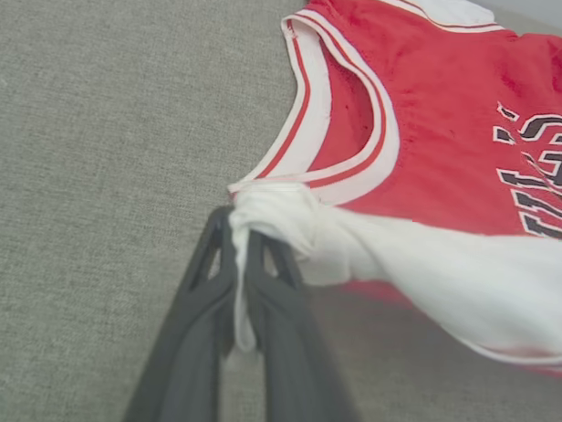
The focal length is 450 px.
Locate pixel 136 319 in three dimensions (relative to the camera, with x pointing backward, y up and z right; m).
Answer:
(-0.179, -0.043, -0.058)

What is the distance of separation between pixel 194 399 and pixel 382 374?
15.6cm

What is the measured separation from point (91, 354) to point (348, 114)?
0.183 m

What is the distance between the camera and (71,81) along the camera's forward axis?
0.740ft

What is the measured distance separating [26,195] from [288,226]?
0.482ft

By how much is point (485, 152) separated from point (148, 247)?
20.1 centimetres

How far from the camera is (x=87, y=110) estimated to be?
21.9 cm

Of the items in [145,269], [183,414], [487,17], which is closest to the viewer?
[183,414]

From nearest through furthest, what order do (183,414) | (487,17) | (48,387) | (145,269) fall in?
(183,414)
(48,387)
(145,269)
(487,17)

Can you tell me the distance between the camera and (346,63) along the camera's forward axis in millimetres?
278

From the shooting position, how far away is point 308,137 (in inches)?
9.58

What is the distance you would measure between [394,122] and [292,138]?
0.201 ft

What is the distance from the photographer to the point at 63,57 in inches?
9.18

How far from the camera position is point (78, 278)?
0.589 ft

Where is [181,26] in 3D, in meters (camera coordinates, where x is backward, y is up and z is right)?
(-0.271, 0.115, -0.062)

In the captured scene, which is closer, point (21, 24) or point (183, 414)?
point (183, 414)

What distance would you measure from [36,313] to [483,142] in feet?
0.836

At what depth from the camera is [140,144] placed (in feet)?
0.711

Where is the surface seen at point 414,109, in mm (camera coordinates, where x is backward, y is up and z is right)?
(-272, 62, 81)

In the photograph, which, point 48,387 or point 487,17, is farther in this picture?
point 487,17

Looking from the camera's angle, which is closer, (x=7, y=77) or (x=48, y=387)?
(x=48, y=387)

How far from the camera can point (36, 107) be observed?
21.3 cm

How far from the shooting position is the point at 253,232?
0.090 metres
